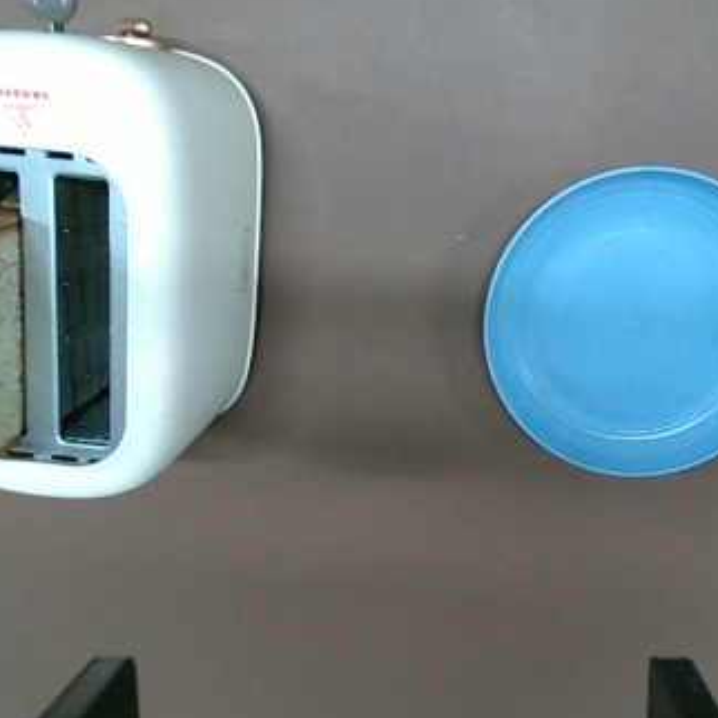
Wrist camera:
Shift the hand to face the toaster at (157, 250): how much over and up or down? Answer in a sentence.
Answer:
It needs 4.9in to the left and 3.4in up.
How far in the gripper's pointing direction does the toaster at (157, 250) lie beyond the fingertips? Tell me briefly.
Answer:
Close to 9.5in.
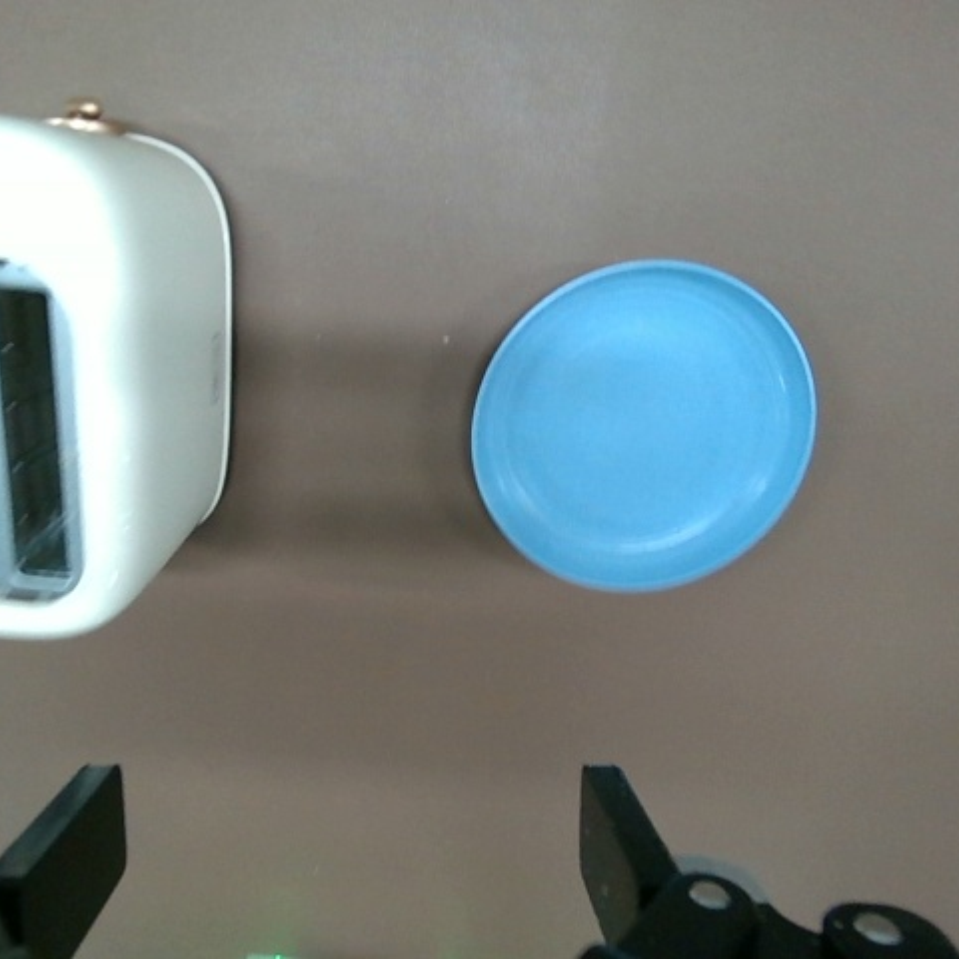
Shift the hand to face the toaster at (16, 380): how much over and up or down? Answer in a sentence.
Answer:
It needs 6.1in to the left and 3.7in up.
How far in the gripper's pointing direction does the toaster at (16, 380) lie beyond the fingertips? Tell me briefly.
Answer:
Close to 6.7in.
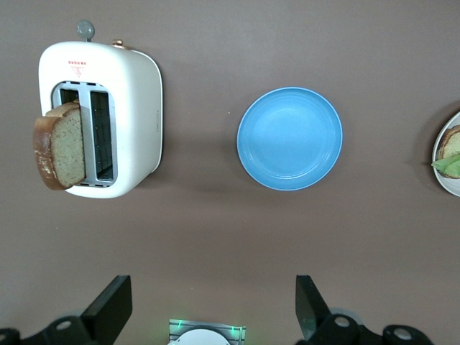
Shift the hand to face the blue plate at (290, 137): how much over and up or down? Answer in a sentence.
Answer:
It needs 4.8in to the right and 4.0in up.
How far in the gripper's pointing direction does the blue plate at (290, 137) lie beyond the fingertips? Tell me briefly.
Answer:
Close to 15.3in.
